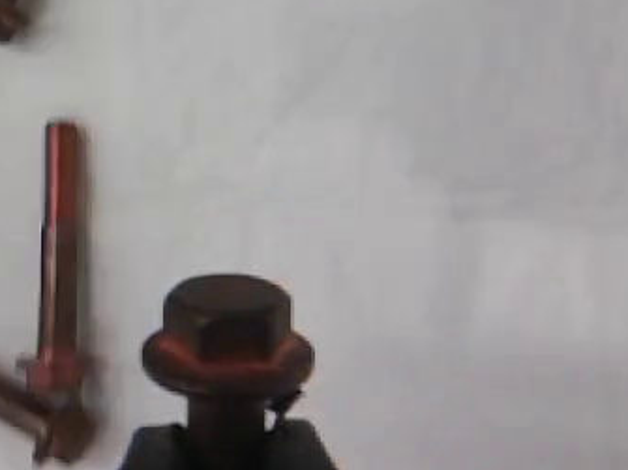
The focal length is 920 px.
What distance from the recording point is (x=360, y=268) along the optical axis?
0.826 ft

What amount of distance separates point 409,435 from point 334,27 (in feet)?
0.37

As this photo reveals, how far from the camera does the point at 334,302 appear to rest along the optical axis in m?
0.25

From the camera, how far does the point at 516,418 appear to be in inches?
9.92

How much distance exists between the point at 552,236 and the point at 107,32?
13.2cm

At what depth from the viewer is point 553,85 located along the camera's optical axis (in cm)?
24.9

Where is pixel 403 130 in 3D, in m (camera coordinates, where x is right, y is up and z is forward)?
(0.024, 0.028, 0.251)

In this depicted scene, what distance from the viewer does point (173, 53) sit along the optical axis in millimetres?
251

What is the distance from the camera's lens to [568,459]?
0.25 metres

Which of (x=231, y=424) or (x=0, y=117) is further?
(x=0, y=117)

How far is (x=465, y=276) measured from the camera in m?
0.25

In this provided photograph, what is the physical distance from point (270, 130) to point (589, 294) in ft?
0.31

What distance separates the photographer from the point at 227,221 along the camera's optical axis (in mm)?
252

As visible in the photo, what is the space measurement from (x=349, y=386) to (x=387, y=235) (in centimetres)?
4.2

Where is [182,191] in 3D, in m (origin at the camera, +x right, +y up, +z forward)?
(-0.036, 0.012, 0.252)

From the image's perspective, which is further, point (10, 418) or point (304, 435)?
point (10, 418)

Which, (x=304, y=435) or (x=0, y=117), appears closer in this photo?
(x=304, y=435)

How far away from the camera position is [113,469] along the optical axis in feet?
0.83

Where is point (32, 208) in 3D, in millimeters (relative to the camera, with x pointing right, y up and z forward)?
(-79, 7, 253)

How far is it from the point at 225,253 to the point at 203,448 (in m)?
0.15

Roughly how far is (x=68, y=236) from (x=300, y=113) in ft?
0.24
